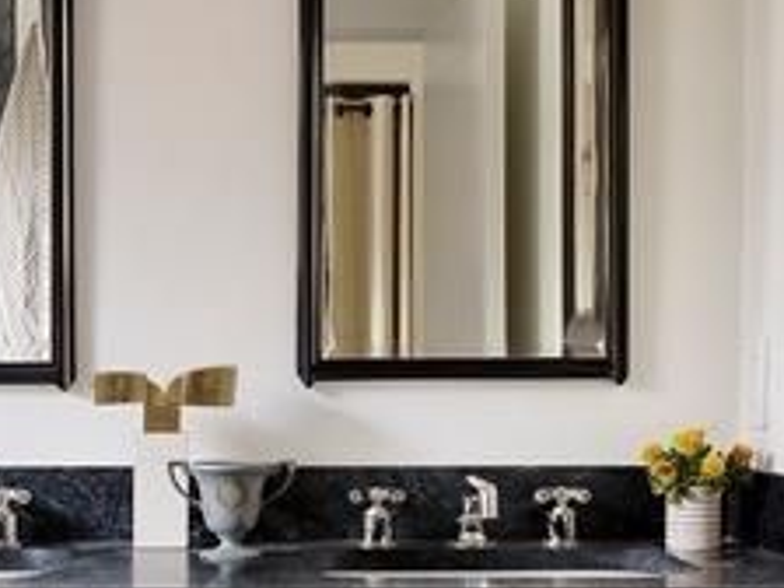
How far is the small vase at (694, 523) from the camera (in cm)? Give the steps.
Opposite edges: (695, 490), (695, 565)
Actual size ≈ 10.2 cm
Size in the image = 565 - 490 = 75 px
Focal length ≈ 1870 px
Distance from the camera = focal length · actual size / size in the image = 1870 · 10.2 / 75 = 254.3 cm
